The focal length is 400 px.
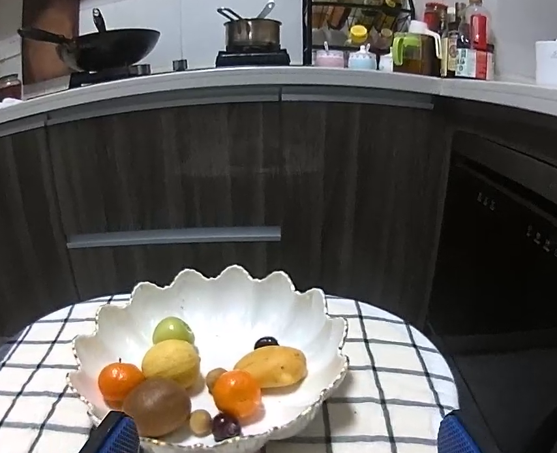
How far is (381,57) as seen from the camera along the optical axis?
1116 millimetres

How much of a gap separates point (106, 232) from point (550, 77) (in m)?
1.180

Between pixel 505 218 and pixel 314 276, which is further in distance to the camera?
pixel 314 276

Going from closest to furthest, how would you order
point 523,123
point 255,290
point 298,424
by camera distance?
point 298,424
point 255,290
point 523,123

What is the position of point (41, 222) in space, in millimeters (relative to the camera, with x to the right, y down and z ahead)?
(-651, -38, 977)

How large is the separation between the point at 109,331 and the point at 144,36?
0.945m

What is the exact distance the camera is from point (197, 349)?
0.458m

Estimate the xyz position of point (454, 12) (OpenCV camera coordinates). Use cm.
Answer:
(48.2, -63.3, 95.5)

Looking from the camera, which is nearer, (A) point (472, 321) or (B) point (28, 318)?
(A) point (472, 321)

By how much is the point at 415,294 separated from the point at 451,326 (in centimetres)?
18.8

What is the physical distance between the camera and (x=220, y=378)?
13.84 inches

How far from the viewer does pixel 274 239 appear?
100.0cm

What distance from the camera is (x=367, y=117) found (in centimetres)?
89.7

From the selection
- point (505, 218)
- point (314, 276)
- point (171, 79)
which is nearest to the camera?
point (505, 218)

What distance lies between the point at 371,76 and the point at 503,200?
15.65 inches

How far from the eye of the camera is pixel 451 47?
0.958 meters

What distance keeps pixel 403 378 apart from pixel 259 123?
0.665 m

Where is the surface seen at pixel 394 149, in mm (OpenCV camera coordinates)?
(272, -190, 922)

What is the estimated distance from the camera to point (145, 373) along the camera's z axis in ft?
1.194

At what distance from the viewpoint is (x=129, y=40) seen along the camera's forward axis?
1.020 m

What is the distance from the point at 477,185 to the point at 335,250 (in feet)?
1.304

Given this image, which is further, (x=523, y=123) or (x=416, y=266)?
(x=416, y=266)

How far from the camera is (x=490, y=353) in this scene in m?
0.674
